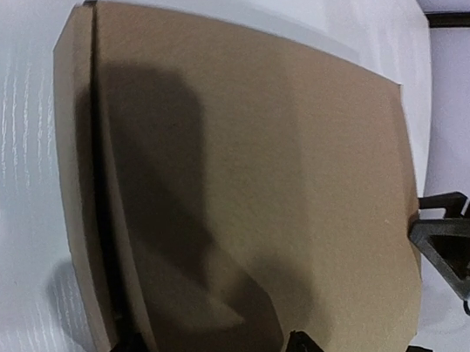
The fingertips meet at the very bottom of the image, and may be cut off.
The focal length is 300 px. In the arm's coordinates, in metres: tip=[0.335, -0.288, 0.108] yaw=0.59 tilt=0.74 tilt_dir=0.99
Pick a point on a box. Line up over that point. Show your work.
Box: at (235, 167)
Where the gripper would land: (211, 346)
Error right in the picture ≈ 0.016 m
Error up in the picture ≈ 0.059 m
Picture right, in the arm's axes = (cos(yaw), sin(yaw)) = (cos(0.59), sin(0.59)) = (0.831, 0.556)
Picture up, in the arm's axes = (-sin(yaw), cos(yaw)) = (-0.556, 0.831)
Move = error right × picture right + error up × picture up = 0.016 × (0.831, 0.556) + 0.059 × (-0.556, 0.831) = (-0.020, 0.058) m
New position = tip + move = (0.335, -0.288) + (-0.020, 0.058) = (0.315, -0.230) m
Distance to move = √((-0.020)² + 0.058²) = 0.061 m
Lined up before moving (within 0.02 m)? 0.061 ≥ 0.02, so no
